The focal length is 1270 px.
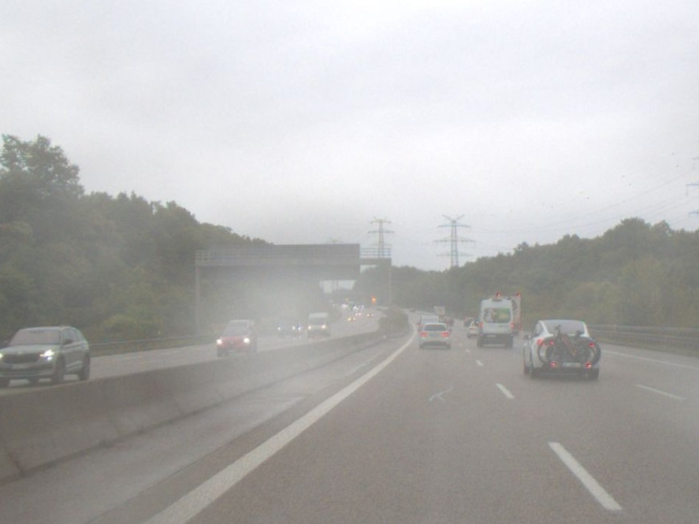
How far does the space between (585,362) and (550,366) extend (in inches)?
41.9

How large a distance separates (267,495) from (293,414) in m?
9.79

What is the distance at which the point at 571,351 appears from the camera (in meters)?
33.0

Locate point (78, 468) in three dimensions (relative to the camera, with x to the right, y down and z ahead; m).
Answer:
(-2.89, 2.12, 13.90)

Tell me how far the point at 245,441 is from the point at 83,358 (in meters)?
23.9

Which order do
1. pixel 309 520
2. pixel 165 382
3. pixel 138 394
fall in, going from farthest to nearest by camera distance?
1. pixel 165 382
2. pixel 138 394
3. pixel 309 520

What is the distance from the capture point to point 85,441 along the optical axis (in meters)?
15.2

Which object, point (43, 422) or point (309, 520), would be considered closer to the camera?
point (309, 520)

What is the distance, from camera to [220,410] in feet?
74.8

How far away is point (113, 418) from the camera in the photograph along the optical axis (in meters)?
17.0

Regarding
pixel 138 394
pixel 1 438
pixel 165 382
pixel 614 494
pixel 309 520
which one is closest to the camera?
pixel 309 520

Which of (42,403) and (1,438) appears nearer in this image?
(1,438)

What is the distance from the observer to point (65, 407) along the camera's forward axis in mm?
15001

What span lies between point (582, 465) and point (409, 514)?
416cm

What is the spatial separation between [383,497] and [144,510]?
6.63 feet

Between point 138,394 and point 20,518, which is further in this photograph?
point 138,394

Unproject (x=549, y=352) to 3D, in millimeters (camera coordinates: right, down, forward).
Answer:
(5326, 2302, 33494)

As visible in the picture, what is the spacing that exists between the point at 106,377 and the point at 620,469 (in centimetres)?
726

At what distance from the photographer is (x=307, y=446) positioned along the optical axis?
16.0 metres

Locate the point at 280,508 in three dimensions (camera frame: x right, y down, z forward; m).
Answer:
(-0.56, 1.94, 10.53)

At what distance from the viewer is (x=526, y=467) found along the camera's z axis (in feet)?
44.1

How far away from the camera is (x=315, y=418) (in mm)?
20361

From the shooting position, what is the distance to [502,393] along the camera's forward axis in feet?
88.8
